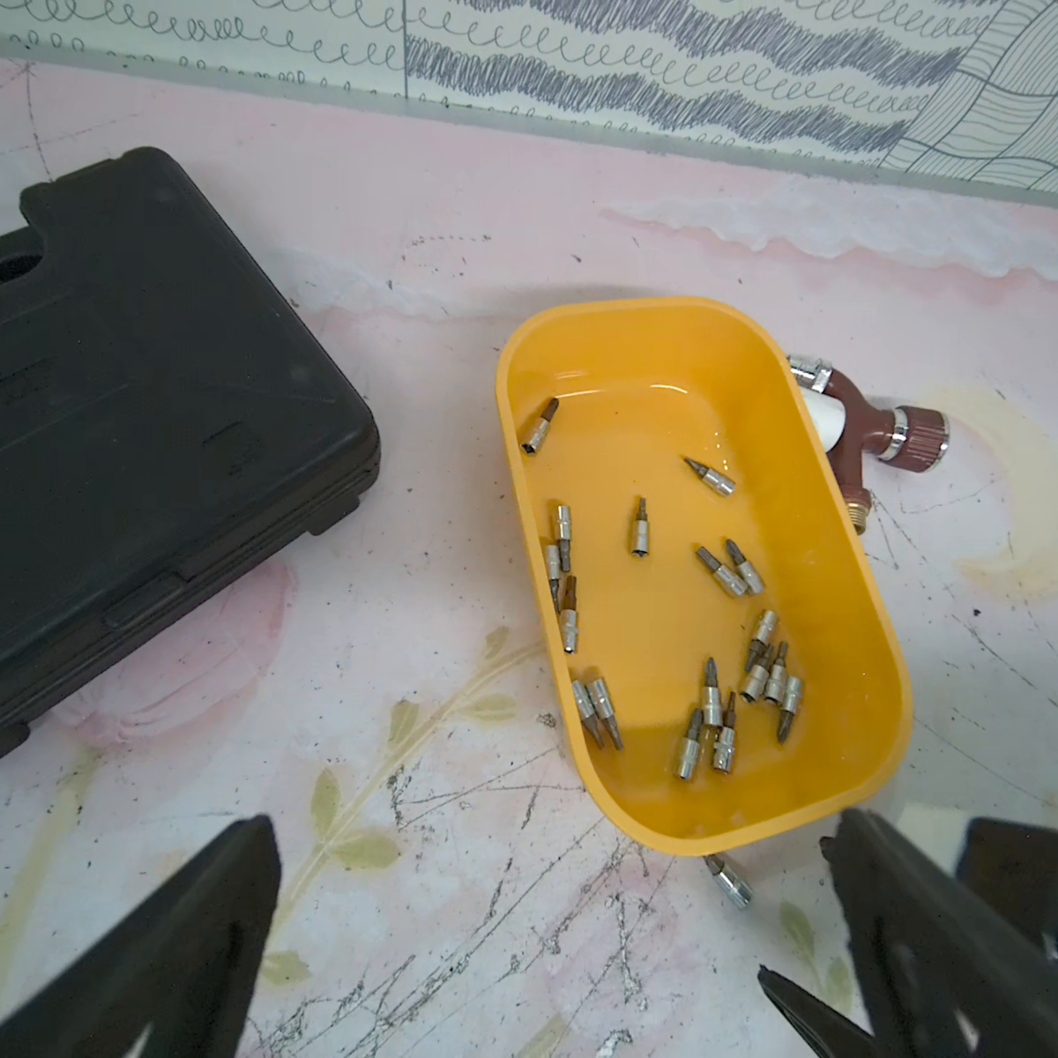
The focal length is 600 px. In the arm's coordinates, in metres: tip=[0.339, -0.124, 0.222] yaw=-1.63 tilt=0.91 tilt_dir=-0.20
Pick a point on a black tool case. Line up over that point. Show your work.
Black tool case: pixel (28, 443)
Going straight down, the gripper lands at: (475, 821)
Gap right in the picture ~ -0.185 m
Gap up in the picture ~ 0.127 m
Picture right, in the arm's axes = (cos(yaw), sin(yaw)) = (cos(-1.63), sin(-1.63)) = (-0.059, -0.998)
Picture up, in the arm's axes = (-sin(yaw), cos(yaw)) = (0.998, -0.059)
Move = gap right * picture right + gap up * picture up = -0.185 * (-0.059, -0.998) + 0.127 * (0.998, -0.059) = (0.138, 0.177) m
Target = tip + move = (0.339, -0.124) + (0.138, 0.177) = (0.477, 0.053) m
Length of the move = sqrt(0.138**2 + 0.177**2) = 0.224 m
Lined up before the move (within 0.02 m)? 0.224 >= 0.02, so no
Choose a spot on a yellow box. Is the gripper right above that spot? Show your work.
Yellow box: pixel (668, 380)
Going straight down, the gripper lands at: (475, 821)
Gap right in the picture ~ 0.105 m
Gap up in the picture ~ 0.233 m
Picture right, in the arm's axes = (cos(yaw), sin(yaw)) = (cos(-1.63), sin(-1.63)) = (-0.059, -0.998)
Picture up, in the arm's axes = (-sin(yaw), cos(yaw)) = (0.998, -0.059)
Move = gap right * picture right + gap up * picture up = 0.105 * (-0.059, -0.998) + 0.233 * (0.998, -0.059) = (0.226, -0.119) m
Target = tip + move = (0.339, -0.124) + (0.226, -0.119) = (0.565, -0.243) m
Length of the move = sqrt(0.226**2 + (-0.119)**2) = 0.255 m
Lined up (within 0.02 m)? 0.255 >= 0.02, so no
